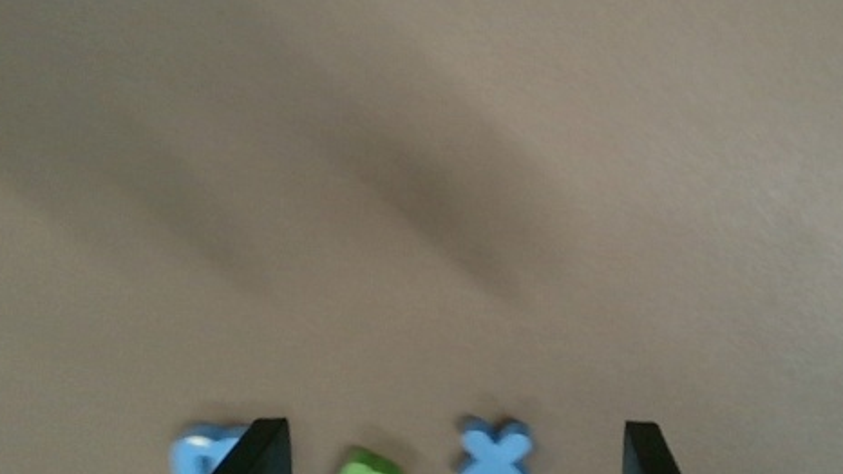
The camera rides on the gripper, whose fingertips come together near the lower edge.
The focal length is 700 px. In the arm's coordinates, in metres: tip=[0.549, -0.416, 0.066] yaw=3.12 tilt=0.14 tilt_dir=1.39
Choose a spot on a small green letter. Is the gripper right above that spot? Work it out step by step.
Small green letter: pixel (368, 471)
Going straight down, the gripper lands at: (472, 348)
Gap right in the image ≈ -0.036 m
Gap up in the image ≈ -0.041 m
Image right, in the arm's axes = (cos(yaw), sin(yaw)) = (cos(3.12), sin(3.12)) = (-1.000, 0.022)
Image up, in the arm's axes = (-sin(yaw), cos(yaw)) = (-0.022, -1.000)
Move = gap right * image right + gap up * image up = -0.036 * (-1.000, 0.022) + (-0.041) * (-0.022, -1.000) = (0.037, 0.040) m
Target = tip + move = (0.549, -0.416) + (0.037, 0.040) = (0.586, -0.376) m
Length of the move = sqrt(0.037^2 + 0.040^2) = 0.054 m
Lined up (within 0.02 m)? 0.054 >= 0.02, so no
